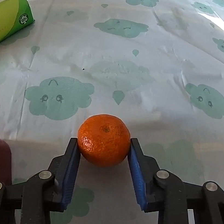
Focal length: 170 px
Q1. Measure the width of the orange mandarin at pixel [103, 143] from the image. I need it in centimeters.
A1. Maybe 3.4 centimeters.

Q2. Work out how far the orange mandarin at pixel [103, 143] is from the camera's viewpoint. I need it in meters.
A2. Depth: 0.100 meters.

